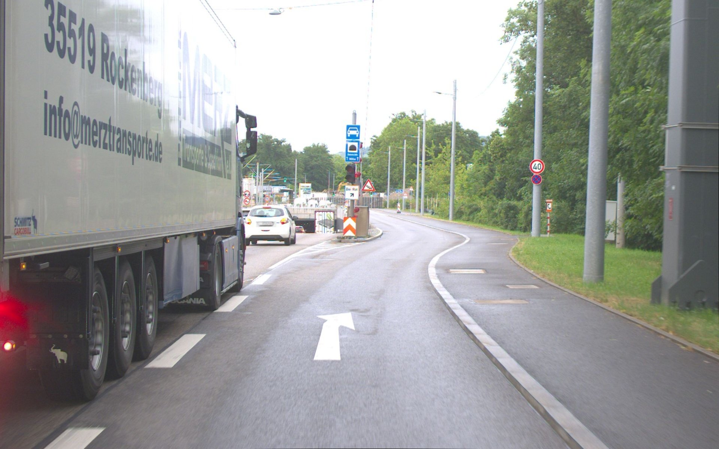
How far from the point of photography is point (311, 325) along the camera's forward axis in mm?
15573

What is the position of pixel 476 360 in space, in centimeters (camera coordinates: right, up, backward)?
(115, -134, -1229)

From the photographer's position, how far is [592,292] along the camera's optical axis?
19619 millimetres

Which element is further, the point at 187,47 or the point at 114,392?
the point at 187,47

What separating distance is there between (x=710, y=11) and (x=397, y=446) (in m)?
10.4

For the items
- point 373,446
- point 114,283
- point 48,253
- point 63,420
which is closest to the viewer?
point 48,253

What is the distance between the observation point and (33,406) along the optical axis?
857cm

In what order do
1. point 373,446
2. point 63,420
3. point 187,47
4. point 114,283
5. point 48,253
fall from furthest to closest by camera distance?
point 187,47 → point 114,283 → point 63,420 → point 373,446 → point 48,253

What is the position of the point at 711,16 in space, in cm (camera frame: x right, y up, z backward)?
(454, 259, -1644)

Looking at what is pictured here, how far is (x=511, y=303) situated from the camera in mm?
18268

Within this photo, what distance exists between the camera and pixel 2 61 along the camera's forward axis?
647 centimetres

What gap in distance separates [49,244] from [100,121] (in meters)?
1.62

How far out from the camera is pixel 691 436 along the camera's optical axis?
8.05 m

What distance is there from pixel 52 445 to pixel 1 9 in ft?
9.17

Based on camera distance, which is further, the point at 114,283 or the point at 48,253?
the point at 114,283

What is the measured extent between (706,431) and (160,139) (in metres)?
5.56

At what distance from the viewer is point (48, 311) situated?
8350mm

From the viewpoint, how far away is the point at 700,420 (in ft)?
28.1

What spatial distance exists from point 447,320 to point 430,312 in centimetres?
114

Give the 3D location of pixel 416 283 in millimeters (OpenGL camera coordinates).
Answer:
(1080, -1162, -23507)

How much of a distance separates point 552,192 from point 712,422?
183 feet

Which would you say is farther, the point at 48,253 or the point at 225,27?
the point at 225,27

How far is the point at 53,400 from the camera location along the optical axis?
28.1ft
